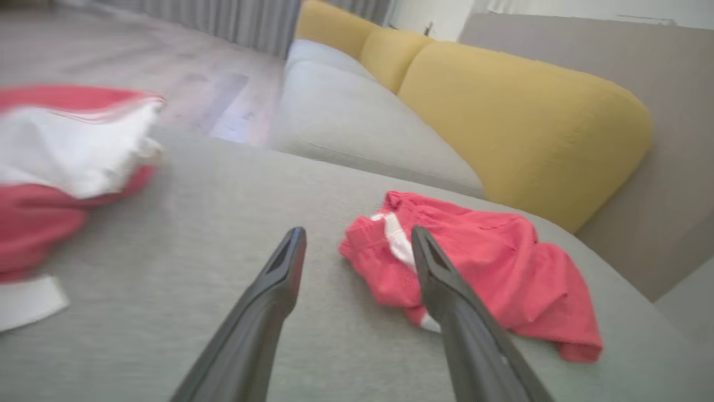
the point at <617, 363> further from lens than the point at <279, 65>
No

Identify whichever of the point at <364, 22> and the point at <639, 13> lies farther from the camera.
Of the pair the point at <364, 22> and the point at <639, 13>, the one farther out is the point at <364, 22>.

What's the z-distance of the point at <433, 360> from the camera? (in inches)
In camera coordinates, the point at <433, 360> has a depth of 7.5 inches.

